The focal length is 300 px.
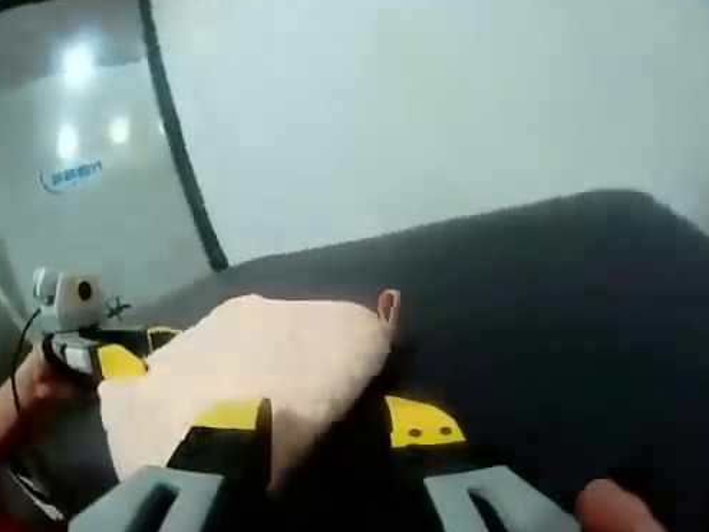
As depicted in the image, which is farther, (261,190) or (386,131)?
(261,190)

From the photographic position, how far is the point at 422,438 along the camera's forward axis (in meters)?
0.080

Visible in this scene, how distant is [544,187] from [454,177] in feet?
0.600

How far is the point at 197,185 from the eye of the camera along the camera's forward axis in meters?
1.019

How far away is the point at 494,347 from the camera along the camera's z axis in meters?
0.171

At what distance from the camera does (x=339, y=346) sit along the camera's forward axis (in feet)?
0.514

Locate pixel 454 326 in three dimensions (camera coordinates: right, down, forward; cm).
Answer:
(7.5, 4.5, 21.5)

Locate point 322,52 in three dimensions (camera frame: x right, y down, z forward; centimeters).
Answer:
(-6.5, -49.9, 57.6)

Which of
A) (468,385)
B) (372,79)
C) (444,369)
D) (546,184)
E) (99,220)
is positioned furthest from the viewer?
(99,220)

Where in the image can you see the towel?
[260,354]

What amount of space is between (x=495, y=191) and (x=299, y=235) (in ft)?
1.780

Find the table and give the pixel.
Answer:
(590, 304)

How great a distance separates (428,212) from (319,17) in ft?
1.746

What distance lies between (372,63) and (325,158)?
0.850 ft

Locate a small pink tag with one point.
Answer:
(386, 304)

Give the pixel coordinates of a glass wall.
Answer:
(30, 146)

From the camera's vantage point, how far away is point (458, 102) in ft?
1.599

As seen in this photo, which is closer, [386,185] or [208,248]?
[386,185]

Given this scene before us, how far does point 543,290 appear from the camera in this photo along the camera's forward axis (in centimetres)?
20.9

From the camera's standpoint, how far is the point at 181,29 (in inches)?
29.42

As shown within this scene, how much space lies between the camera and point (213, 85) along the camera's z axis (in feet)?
2.579
